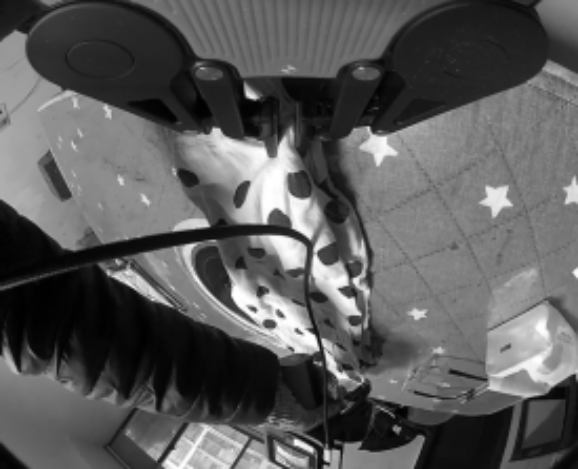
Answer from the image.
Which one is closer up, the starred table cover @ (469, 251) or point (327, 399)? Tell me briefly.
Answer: The starred table cover @ (469, 251), I think.
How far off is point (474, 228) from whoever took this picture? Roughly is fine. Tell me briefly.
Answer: Looks like 17 centimetres.
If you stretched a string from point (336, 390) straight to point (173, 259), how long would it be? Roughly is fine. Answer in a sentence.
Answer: The distance is about 35 centimetres.
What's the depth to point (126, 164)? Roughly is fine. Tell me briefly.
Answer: Looks like 33 centimetres.
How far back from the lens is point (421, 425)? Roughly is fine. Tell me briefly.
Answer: Looks like 107 centimetres.
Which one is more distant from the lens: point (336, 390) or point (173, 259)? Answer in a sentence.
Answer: Point (173, 259) is further.
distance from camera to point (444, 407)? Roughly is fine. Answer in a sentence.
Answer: That's 45 centimetres.
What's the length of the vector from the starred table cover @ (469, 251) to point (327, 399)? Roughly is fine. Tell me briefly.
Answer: About 23 centimetres.
